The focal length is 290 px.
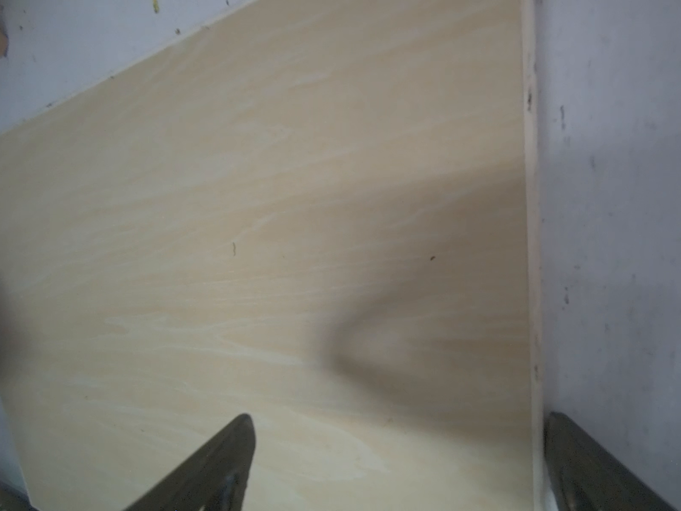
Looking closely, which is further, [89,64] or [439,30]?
[89,64]

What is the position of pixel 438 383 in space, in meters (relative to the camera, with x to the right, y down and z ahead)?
(0.036, 0.043, 0.099)

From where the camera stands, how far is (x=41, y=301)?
0.777ft

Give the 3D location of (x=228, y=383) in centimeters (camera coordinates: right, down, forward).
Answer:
(-5.5, 6.0, 15.1)

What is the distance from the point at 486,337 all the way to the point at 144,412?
0.206m

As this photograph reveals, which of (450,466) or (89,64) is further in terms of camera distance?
(89,64)

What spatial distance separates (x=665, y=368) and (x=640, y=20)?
0.088 m

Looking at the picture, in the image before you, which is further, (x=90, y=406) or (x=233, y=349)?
(x=90, y=406)

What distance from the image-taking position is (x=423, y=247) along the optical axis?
97 millimetres

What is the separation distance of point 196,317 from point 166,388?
0.173 feet

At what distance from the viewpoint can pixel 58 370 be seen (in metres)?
0.239

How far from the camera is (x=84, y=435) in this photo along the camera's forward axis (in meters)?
0.233

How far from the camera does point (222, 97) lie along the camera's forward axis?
13.4cm

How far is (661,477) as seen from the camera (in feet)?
0.233

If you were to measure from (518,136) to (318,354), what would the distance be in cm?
10.4

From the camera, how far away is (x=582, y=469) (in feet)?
0.207

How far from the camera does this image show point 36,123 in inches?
8.33

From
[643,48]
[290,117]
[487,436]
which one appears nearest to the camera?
[643,48]

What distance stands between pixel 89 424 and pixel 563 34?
332mm

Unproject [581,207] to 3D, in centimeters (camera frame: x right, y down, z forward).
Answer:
(7.0, -1.3, 7.5)

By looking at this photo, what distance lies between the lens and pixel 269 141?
0.124 meters

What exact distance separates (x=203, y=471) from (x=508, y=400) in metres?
0.089

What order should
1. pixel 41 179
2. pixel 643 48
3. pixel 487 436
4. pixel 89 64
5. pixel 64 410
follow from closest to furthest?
pixel 643 48, pixel 487 436, pixel 89 64, pixel 41 179, pixel 64 410
